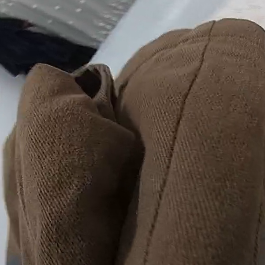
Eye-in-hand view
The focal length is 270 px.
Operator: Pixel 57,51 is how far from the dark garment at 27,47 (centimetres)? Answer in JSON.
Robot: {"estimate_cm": 25.8}
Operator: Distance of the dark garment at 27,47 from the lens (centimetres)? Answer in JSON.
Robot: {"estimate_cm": 211.4}
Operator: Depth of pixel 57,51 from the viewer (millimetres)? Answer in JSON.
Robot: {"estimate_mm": 2203}
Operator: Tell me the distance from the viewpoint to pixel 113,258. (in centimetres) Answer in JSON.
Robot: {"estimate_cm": 8.3}
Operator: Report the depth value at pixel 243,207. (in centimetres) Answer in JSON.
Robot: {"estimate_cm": 6.9}
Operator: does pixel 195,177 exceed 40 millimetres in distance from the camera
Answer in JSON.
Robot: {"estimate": true}
